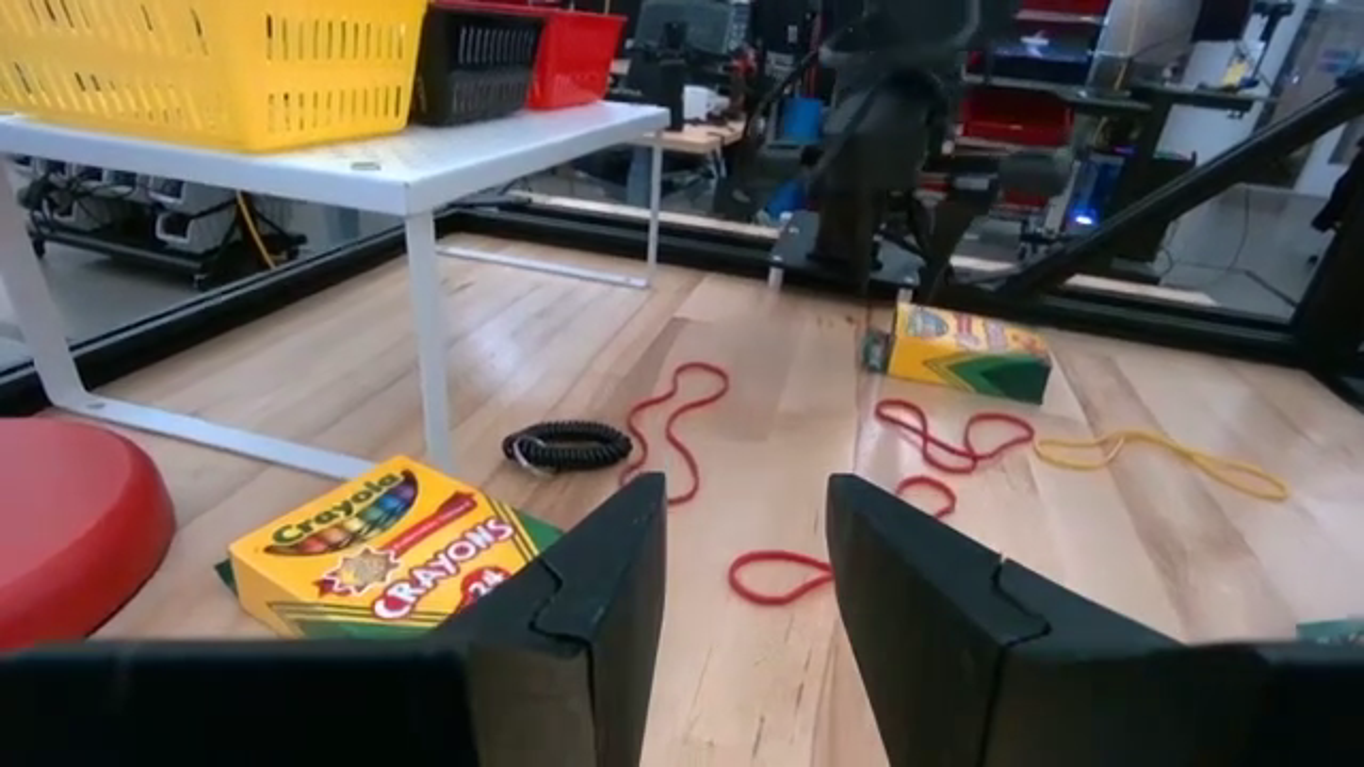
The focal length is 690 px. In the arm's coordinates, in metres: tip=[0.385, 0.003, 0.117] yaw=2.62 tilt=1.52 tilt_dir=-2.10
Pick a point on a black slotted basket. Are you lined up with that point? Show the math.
Black slotted basket: at (480, 43)
Spot straight below the gripper: below the image
Offset right in the image ~ -0.122 m
Offset up in the image ~ 0.293 m
Image right, in the arm's axes = (cos(yaw), sin(yaw)) = (cos(2.62), sin(2.62)) = (-0.867, 0.498)
Image up, in the arm's axes = (-sin(yaw), cos(yaw)) = (-0.498, -0.867)
Move = offset right * image right + offset up * image up = -0.122 * (-0.867, 0.498) + 0.293 * (-0.498, -0.867) = (-0.040, -0.315) m
New position = tip + move = (0.385, 0.003) + (-0.040, -0.315) = (0.345, -0.312) m
Length of the move = sqrt((-0.040)**2 + (-0.315)**2) = 0.318 m
Lined up (within 0.02 m)? 0.318 >= 0.02, so no
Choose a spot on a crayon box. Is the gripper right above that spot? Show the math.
Crayon box: at (367, 565)
Spot straight below the gripper: below the image
Offset right in the image ~ -0.108 m
Offset up in the image ~ 0.090 m
Image right, in the arm's axes = (cos(yaw), sin(yaw)) = (cos(2.62), sin(2.62)) = (-0.867, 0.498)
Image up, in the arm's axes = (-sin(yaw), cos(yaw)) = (-0.498, -0.867)
Move = offset right * image right + offset up * image up = -0.108 * (-0.867, 0.498) + 0.090 * (-0.498, -0.867) = (0.049, -0.132) m
New position = tip + move = (0.385, 0.003) + (0.049, -0.132) = (0.434, -0.129) m
Length of the move = sqrt(0.049**2 + (-0.132)**2) = 0.141 m
Lined up (within 0.02 m)? 0.141 >= 0.02, so no
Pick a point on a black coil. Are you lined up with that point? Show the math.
Black coil: at (561, 446)
Spot straight below the gripper: below the image
Offset right in the image ~ -0.064 m
Offset up in the image ~ 0.202 m
Image right, in the arm's axes = (cos(yaw), sin(yaw)) = (cos(2.62), sin(2.62)) = (-0.867, 0.498)
Image up, in the arm's axes = (-sin(yaw), cos(yaw)) = (-0.498, -0.867)
Move = offset right * image right + offset up * image up = -0.064 * (-0.867, 0.498) + 0.202 * (-0.498, -0.867) = (-0.045, -0.207) m
New position = tip + move = (0.385, 0.003) + (-0.045, -0.207) = (0.340, -0.204) m
Length of the move = sqrt((-0.045)**2 + (-0.207)**2) = 0.212 m
Lined up (within 0.02 m)? 0.212 >= 0.02, so no
